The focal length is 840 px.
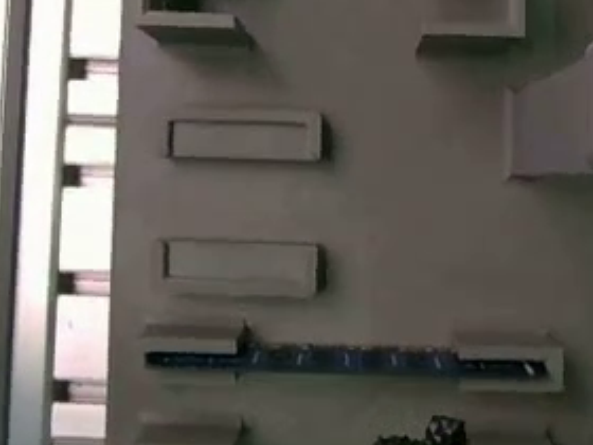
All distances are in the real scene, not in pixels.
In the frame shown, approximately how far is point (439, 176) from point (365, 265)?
0.04 m

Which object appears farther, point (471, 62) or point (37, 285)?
point (37, 285)

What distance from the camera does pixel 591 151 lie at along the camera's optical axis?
0.17 m

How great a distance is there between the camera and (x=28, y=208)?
1.052 feet

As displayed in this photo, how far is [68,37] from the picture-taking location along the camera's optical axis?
1.039ft

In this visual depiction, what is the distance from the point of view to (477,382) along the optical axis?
28.4 cm

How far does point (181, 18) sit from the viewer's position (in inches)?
10.55

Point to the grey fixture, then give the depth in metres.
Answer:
(386, 157), 0.304 metres

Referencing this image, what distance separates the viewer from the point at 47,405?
12.80 inches

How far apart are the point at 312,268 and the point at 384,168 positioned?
0.04m

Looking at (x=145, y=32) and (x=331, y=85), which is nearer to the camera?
(x=145, y=32)

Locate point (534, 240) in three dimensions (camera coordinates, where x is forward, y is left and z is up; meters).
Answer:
(0.303, -0.087, -0.007)

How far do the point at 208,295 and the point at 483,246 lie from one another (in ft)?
0.33

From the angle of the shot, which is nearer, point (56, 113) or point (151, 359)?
point (151, 359)

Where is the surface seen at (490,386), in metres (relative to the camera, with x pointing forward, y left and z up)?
(0.284, -0.065, -0.055)

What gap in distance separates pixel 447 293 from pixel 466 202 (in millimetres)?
34

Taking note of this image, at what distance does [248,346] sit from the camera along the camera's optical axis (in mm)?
305

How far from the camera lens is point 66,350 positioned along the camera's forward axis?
0.32m
